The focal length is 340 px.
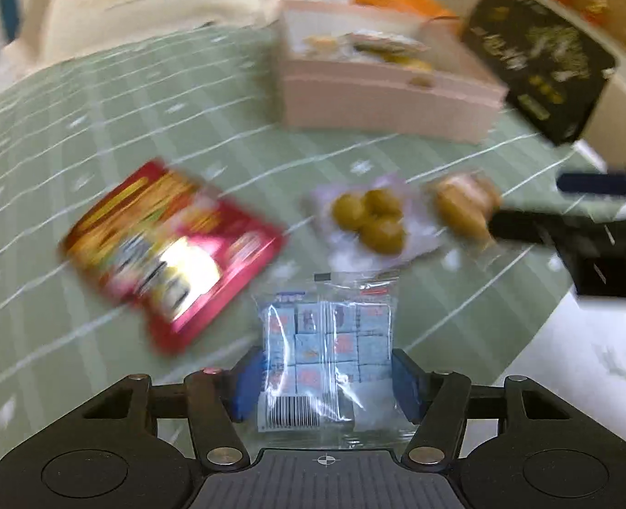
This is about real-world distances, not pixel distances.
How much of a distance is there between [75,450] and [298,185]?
0.205 metres

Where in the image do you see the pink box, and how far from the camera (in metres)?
[388, 94], 0.246 metres

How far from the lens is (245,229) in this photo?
19.3 centimetres

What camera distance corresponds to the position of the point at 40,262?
17.2 cm

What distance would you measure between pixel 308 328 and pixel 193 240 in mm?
81

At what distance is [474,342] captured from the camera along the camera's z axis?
18.0cm

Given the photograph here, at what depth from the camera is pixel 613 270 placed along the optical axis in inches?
3.42

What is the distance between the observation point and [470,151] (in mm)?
288

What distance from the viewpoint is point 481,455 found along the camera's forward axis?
53mm

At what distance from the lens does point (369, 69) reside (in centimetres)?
22.7

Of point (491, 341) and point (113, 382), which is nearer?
point (113, 382)

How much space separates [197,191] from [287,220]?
0.203 feet

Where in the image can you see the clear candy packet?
[326, 338]

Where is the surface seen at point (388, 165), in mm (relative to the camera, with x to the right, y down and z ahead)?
(58, -69, 256)

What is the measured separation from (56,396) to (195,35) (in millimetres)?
446

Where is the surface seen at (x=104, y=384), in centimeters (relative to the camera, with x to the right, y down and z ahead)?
(-10.6, 6.4, 14.1)

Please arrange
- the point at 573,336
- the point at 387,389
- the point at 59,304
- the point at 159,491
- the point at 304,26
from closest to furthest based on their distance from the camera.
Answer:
the point at 159,491
the point at 387,389
the point at 59,304
the point at 573,336
the point at 304,26

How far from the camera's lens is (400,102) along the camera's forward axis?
0.829ft

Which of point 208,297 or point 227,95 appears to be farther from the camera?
point 227,95
